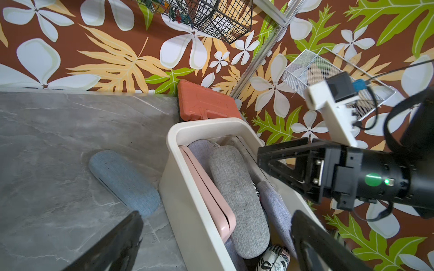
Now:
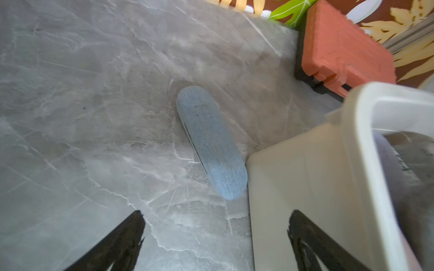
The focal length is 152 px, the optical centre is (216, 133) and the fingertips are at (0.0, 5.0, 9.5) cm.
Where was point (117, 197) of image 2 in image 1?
[44, 258]
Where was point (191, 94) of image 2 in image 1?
[100, 156]
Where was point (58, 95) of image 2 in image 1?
out of view
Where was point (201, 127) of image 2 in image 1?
[113, 175]
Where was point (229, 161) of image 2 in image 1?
[140, 189]
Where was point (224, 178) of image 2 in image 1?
[139, 202]
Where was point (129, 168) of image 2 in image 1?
[53, 230]
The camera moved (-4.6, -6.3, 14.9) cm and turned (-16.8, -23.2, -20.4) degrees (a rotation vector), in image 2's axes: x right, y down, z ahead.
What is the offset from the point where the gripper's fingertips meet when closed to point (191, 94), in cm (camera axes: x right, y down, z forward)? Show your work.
In image 1: (100, 156)
Lens distortion: small
With the camera's turn undone = (100, 156) rotated by (16.8, 23.2, 20.4) degrees = (182, 86)
Parallax in x = 182 - 191 = -9 px, too small to triangulate
Depth by eye: about 21.5 cm
Right of the camera: about -3.4 cm
Down from the camera: about -5.2 cm
From the fingertips = (right, down, depth) - fingertips = (-3.4, -5.2, 21.5) - (0.0, 5.0, 9.5) = (-3.4, -10.2, 12.0) cm
Between the fingers? no
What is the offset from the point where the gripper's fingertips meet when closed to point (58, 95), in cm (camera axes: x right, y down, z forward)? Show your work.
In image 1: out of view, so can't triangulate
Depth by eye: about 18.9 cm
Right of the camera: about -19.6 cm
Down from the camera: about -4.5 cm
From the fingertips = (right, down, depth) - fingertips = (-19.6, -4.5, 18.9) - (0.0, 5.0, 9.5) = (-19.6, -9.5, 9.4) cm
Between the fingers? no
